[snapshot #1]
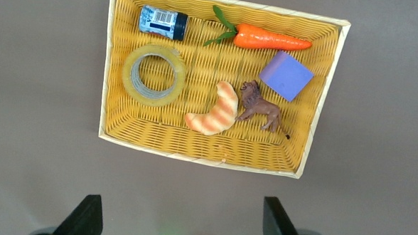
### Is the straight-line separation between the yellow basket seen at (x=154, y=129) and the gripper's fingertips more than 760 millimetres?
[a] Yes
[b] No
[b]

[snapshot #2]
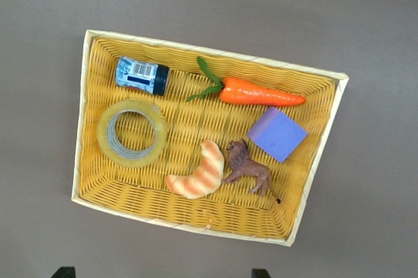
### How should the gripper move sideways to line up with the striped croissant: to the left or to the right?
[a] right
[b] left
[a]

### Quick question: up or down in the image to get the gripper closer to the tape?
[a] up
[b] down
[a]

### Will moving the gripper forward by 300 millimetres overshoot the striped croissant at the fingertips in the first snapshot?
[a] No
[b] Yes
[a]

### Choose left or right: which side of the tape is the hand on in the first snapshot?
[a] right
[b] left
[a]

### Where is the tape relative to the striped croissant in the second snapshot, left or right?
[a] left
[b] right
[a]

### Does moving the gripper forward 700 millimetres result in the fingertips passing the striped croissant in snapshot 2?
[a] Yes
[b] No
[a]

